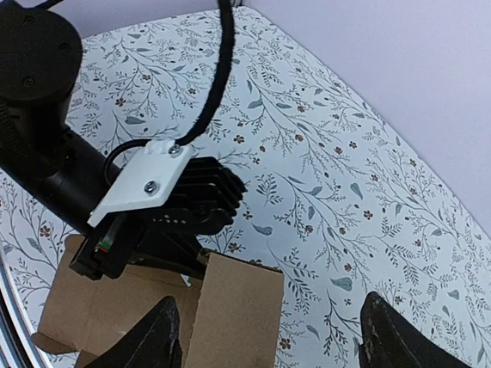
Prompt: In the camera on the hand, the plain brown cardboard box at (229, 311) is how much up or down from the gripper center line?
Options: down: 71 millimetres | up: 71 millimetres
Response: down: 71 millimetres

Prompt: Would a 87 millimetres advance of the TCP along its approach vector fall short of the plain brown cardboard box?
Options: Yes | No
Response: No

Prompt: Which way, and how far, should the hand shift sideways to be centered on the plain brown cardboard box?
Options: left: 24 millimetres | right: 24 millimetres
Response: left: 24 millimetres

